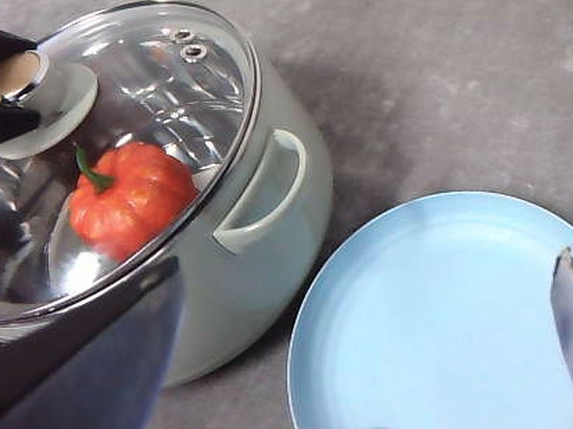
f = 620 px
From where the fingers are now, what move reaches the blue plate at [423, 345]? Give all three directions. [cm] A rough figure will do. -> To get to the blue plate: 3 centimeters to the right, 18 centimeters down and 20 centimeters forward.
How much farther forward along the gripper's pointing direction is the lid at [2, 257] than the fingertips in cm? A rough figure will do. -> Still 24 centimeters.
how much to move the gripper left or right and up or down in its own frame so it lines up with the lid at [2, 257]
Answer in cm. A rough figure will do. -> In the gripper's frame, pointing the fingers straight at the lid at [2, 257] calls for a shift of 24 centimeters to the left and 14 centimeters down.
